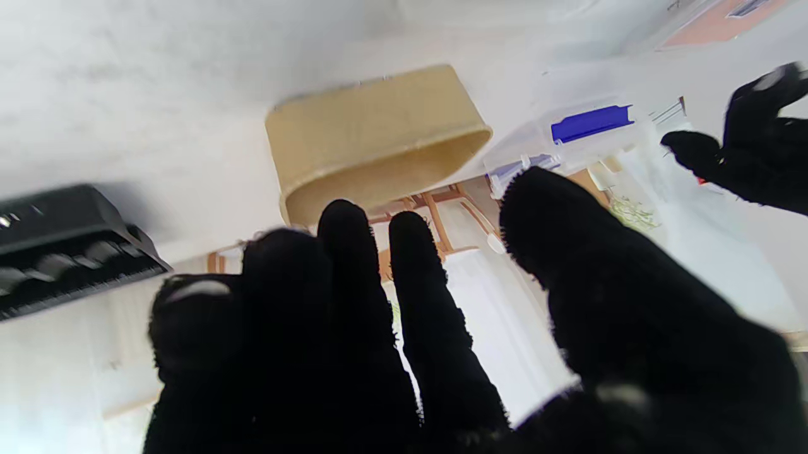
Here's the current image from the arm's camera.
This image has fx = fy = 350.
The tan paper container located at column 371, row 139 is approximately 14.3 centimeters in width.
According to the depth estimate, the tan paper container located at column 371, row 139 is 21.8 centimeters from the camera.
